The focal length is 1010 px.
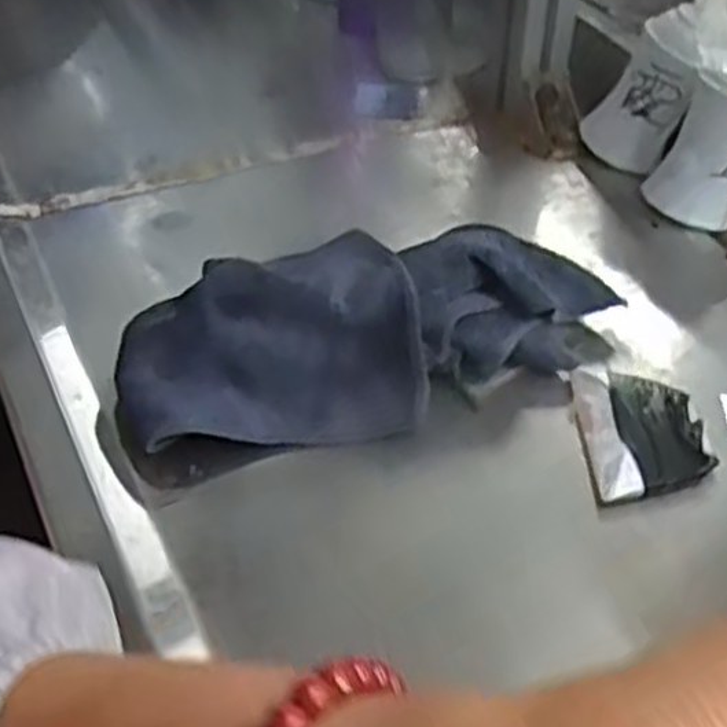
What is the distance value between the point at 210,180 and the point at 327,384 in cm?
23.1

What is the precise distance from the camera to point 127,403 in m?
0.491

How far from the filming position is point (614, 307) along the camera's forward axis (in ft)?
1.813

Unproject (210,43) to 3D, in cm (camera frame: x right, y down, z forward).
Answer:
(-15.2, -31.8, 100.0)

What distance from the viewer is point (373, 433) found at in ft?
1.611

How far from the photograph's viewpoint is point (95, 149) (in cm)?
109.9

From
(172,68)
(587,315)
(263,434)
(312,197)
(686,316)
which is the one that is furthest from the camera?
(172,68)

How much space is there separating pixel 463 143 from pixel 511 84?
0.052m

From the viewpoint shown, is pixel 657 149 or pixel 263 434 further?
pixel 657 149

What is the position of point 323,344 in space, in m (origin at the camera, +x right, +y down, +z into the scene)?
(-0.019, -0.009, 0.492)

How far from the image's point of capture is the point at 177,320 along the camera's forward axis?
0.495 m

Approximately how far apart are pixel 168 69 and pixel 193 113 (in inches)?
2.68

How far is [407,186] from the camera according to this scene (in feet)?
2.232

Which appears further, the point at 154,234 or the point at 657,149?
the point at 657,149

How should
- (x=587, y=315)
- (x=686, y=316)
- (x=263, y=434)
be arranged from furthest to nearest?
(x=686, y=316), (x=587, y=315), (x=263, y=434)

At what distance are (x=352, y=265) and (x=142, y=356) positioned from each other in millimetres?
115

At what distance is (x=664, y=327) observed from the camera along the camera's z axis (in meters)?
0.557

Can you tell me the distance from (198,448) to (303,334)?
75mm

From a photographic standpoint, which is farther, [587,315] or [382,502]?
[587,315]

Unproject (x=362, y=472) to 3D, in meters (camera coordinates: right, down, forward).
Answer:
(-0.001, 0.052, 0.490)

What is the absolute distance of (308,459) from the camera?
48.6cm

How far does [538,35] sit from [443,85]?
0.102 m

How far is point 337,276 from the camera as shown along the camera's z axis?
50.4 cm
